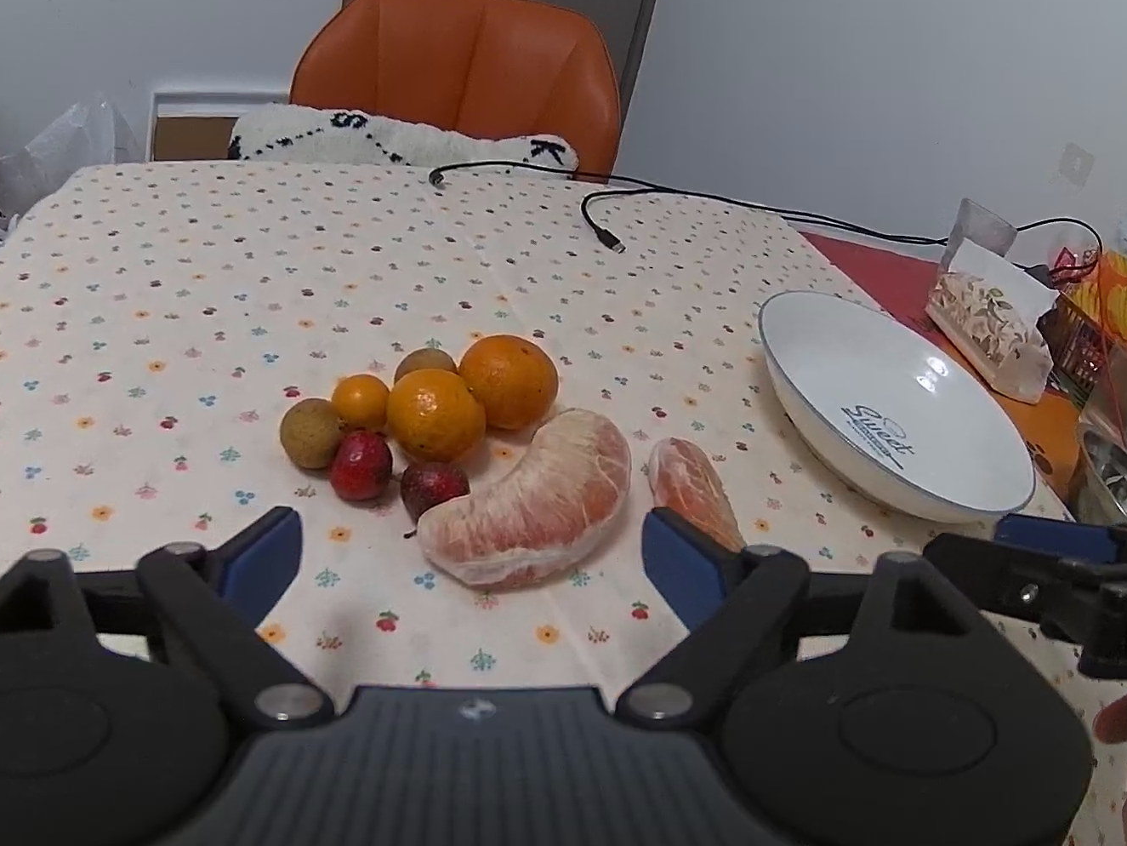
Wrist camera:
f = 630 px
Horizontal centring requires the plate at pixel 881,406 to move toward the left.
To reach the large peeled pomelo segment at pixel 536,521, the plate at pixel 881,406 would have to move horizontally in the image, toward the left.
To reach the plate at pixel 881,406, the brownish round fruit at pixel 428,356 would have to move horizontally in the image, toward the right.
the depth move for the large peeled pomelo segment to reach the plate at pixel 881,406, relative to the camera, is farther
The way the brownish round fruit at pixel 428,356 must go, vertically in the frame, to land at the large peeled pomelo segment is down.
